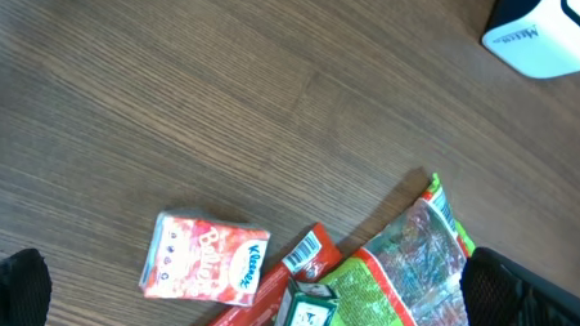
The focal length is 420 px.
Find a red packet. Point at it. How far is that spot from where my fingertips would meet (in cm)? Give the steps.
Where the fingertips would meet: at (253, 271), depth ≈ 9.5 cm
Red packet: at (203, 262), depth ≈ 26.0 cm
Ahead = object depth - fingertip depth = 26.0 - 9.5 = 16.5 cm
Right of the fingertips ≈ -3.3 cm
Down from the fingertips ≈ 5.3 cm
Straight-line distance = sqrt(ahead^2 + right^2 + down^2) = sqrt(16.5^2 + (-3.3)^2 + 5.3^2) = 17.6 cm
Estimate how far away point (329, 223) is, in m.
0.329
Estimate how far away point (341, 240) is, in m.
0.333
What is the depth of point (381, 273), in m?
0.325
